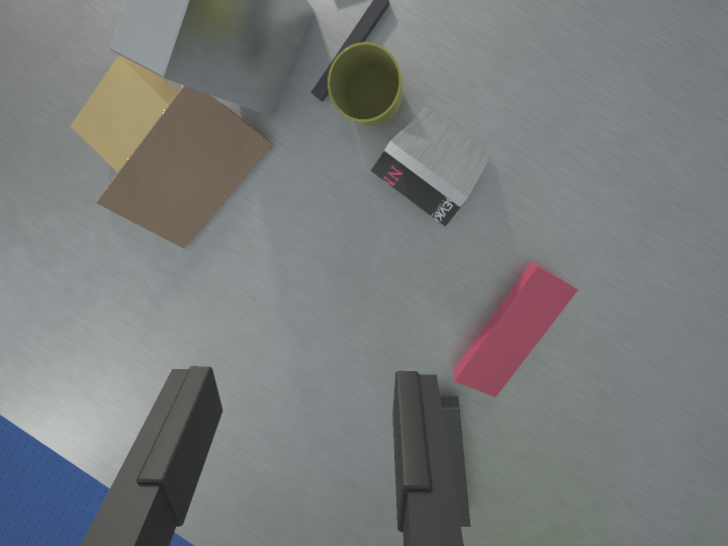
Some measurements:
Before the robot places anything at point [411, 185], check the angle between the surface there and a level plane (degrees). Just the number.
0
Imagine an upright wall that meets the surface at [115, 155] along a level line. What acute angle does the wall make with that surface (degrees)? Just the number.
90
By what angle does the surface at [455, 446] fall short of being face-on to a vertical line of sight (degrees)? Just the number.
0
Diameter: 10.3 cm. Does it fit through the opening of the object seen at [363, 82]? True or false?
false
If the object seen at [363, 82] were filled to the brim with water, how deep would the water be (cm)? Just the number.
5.7
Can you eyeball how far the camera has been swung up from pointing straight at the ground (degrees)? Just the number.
15
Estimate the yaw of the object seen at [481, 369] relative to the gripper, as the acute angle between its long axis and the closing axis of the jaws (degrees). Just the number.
61
